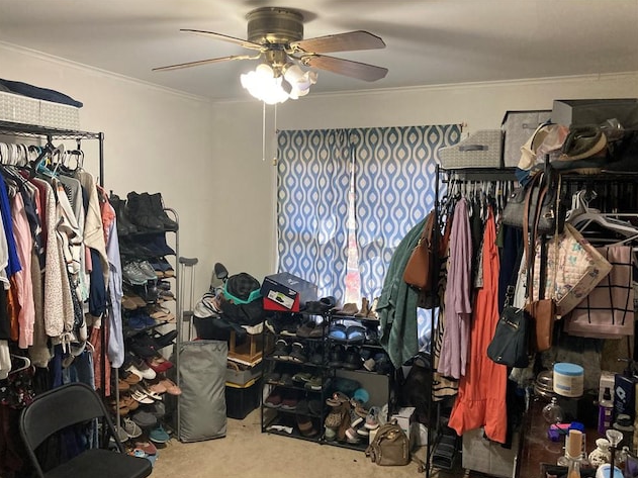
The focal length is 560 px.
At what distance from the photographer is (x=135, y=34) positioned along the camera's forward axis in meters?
2.60

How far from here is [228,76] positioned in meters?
3.52

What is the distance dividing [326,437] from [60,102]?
257 centimetres

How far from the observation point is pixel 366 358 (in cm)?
371

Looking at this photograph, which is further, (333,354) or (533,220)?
(333,354)

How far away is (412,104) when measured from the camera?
3876mm

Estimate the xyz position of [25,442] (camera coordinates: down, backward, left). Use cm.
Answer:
(81, -221, 116)

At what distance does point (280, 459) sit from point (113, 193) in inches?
78.7

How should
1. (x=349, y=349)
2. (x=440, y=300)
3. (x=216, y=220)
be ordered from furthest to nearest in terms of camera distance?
(x=216, y=220) > (x=349, y=349) > (x=440, y=300)

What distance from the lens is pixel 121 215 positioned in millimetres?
3276

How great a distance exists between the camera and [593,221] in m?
2.31

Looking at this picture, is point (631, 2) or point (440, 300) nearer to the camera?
point (631, 2)

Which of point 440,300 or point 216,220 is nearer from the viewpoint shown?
point 440,300

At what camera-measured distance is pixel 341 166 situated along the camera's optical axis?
4.09m

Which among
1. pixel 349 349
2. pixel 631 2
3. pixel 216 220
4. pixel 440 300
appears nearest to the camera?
pixel 631 2

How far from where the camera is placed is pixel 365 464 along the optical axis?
343cm

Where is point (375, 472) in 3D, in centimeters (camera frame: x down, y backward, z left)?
(140, -333, -34)

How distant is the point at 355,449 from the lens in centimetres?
360

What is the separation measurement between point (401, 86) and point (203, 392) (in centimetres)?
247

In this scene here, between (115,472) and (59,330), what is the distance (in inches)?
25.7

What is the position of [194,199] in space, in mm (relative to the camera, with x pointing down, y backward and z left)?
(-311, -4380, 980)

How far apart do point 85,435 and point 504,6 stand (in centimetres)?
278

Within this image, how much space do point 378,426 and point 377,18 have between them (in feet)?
8.08
